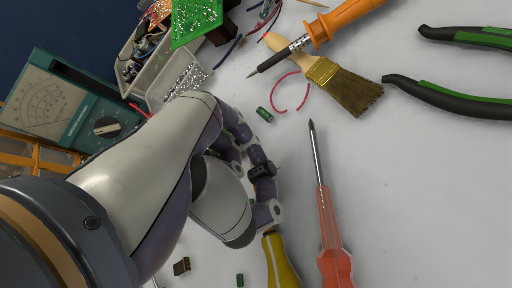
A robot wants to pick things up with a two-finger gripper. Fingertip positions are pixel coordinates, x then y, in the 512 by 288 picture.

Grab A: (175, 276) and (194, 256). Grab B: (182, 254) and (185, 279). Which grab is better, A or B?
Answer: B

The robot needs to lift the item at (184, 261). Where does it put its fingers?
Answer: [[182, 250], [187, 284]]

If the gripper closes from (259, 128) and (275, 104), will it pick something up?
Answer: Yes

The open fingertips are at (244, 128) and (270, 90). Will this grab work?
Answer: No

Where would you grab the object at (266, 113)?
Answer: [[257, 127], [276, 104]]

